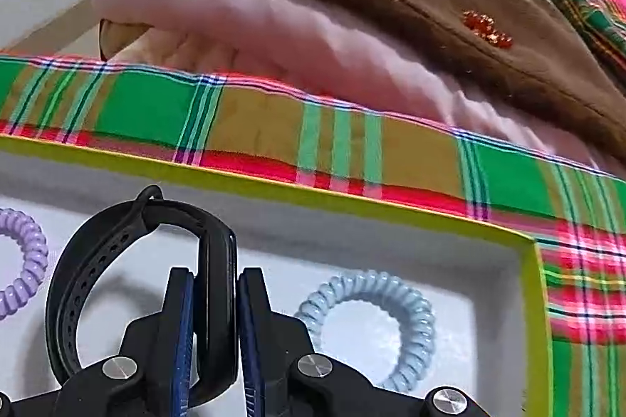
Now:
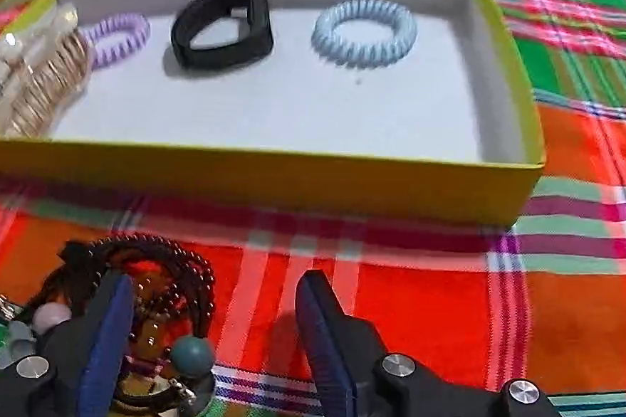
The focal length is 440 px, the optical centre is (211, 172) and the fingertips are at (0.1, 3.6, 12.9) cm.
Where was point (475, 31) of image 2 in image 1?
[505, 326]
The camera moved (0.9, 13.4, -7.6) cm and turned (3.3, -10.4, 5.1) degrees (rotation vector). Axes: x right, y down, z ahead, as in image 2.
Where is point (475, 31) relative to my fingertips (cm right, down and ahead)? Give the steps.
Match in image 1: (505, 326)
Lens distortion: too large to triangulate
Depth ≈ 18.6 cm
Right of the camera ≈ 13.4 cm
Down from the camera ≈ -7.2 cm
Offset = (right, down, depth) − fingertips = (13.4, -7.2, 18.6) − (0.1, 3.6, 12.9) = (13.3, -10.8, 5.7) cm
Would the fingertips close on that exact spot? no
